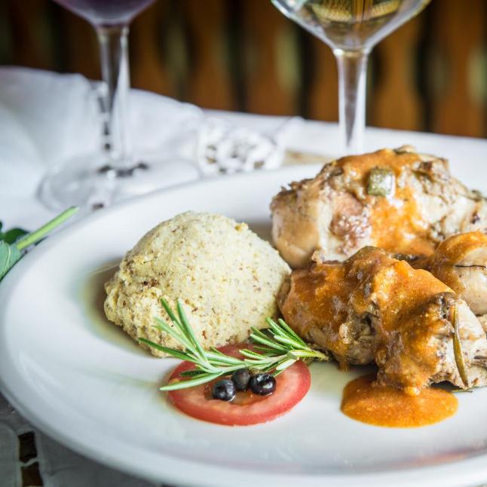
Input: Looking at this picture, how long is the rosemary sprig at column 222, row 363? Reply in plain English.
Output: close to 0.066 meters
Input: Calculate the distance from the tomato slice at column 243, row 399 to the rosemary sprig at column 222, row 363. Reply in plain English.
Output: Looks like 0.017 meters.
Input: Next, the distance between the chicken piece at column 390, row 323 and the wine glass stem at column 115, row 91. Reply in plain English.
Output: Somewhere around 0.330 meters.
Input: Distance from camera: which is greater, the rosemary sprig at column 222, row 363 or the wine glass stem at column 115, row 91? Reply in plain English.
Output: The wine glass stem.
